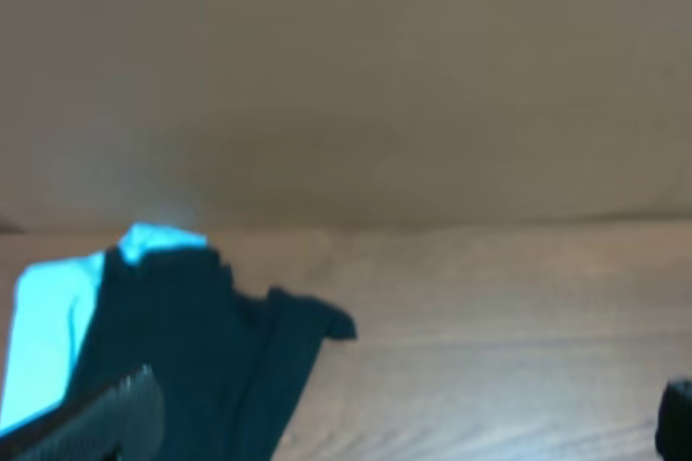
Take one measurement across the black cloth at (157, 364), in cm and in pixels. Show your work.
Physical span ~ 23.4 cm
Endpoints: (88, 332), (285, 425)
Span in pixels = sqrt((285 - 88)**2 + (425 - 332)**2) = 218 px
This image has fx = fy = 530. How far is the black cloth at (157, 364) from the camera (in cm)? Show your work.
Depth = focal length * physical span / span in pixels = 530 * 23.4 / 218 = 56.9 cm
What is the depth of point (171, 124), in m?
0.502
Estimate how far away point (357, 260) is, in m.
0.645
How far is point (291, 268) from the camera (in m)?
0.635
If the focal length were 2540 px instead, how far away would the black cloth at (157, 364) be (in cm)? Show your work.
Depth = focal length * physical span / span in pixels = 2540 * 23.4 / 218 = 272.6 cm
